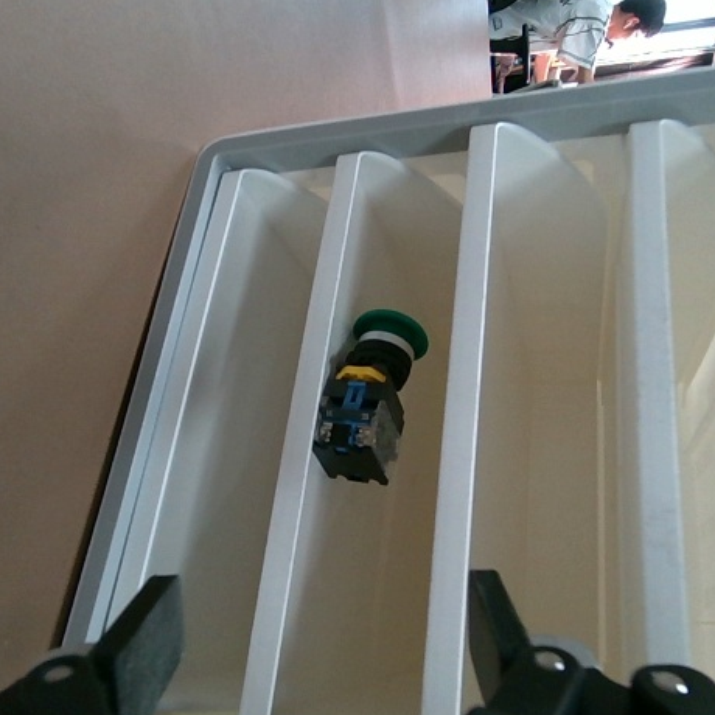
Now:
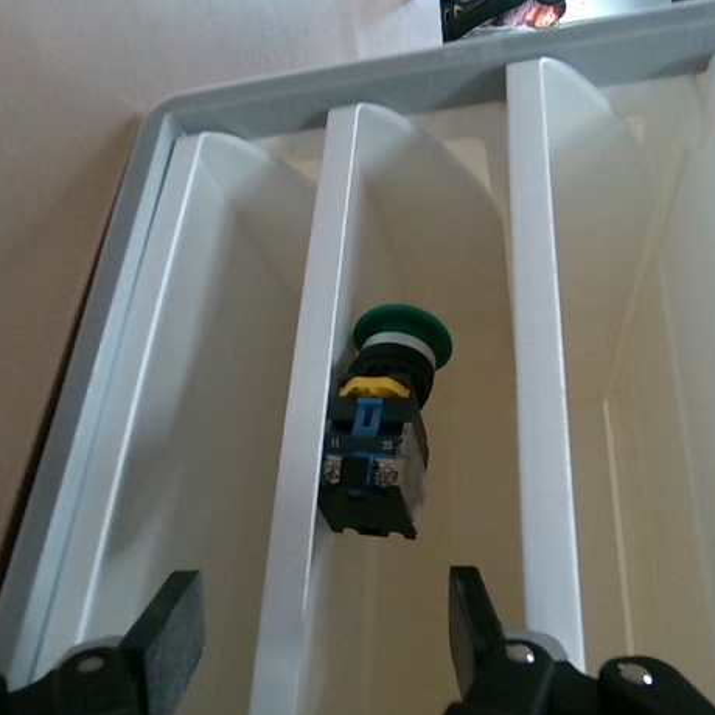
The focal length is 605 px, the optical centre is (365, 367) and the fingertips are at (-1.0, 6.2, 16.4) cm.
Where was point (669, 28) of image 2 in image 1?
[595, 103]
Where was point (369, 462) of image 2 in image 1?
[351, 428]
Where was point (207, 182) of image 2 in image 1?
[246, 206]
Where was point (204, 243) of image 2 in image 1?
[244, 251]
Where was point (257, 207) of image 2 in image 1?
[286, 222]
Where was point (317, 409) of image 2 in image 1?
[315, 389]
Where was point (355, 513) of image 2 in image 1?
[342, 464]
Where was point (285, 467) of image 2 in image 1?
[290, 430]
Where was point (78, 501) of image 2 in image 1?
[150, 446]
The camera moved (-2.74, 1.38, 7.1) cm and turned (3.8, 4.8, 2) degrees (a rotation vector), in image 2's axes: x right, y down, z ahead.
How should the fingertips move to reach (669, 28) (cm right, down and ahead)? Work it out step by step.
In image 1: (595, 103)
Lens distortion: small
Without the rotation = (595, 103) rotated by (-3.8, -4.8, -2) degrees = (525, 149)
Shift in x = 525 - 669 = -144 px
Pixels from centre = 525 - 365 = 160 px
Depth = (focal length × move right - pixels from centre × move ahead) / shift = (605 × (-2.74) - 160 × 7.1) / (-144) = (-1657.7 - 1136) / (-144) = -2793.7 / (-144) = 19.4 cm
Right of the camera ≈ 9.9 cm
Down from the camera ≈ -11.0 cm
Offset = (right, down, depth) - fingertips = (9.9, -11.0, 19.4) - (-1.0, 6.2, 16.4) = (10.9, -17.2, 3.0) cm
Between the fingers? no
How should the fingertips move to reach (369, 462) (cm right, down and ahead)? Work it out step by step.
In image 1: (351, 428)
Lens distortion: small
Without the rotation = (351, 428) rotated by (-3.8, -4.8, -2) degrees = (303, 471)
Shift in x = 303 - 369 = -66 px
Pixels from centre = 303 - 365 = -62 px
Depth = (focal length × move right - pixels from centre × move ahead) / shift = (605 × (-2.74) - (-62) × 7.1) / (-66) = (-1657.7 - (-440.2)) / (-66) = -1217.5 / (-66) = 18.4 cm
Right of the camera = (x - centre x) × depth / focal length = (369 - 365) × 18.4 / 605 = 0.1 cm
Down from the camera = (y - centre y) × depth / focal length = (462 - 367) × 18.4 / 605 = 2.9 cm
Offset = (right, down, depth) - fingertips = (0.1, 2.9, 18.4) - (-1.0, 6.2, 16.4) = (1.1, -3.3, 2.0) cm
Between the fingers? no
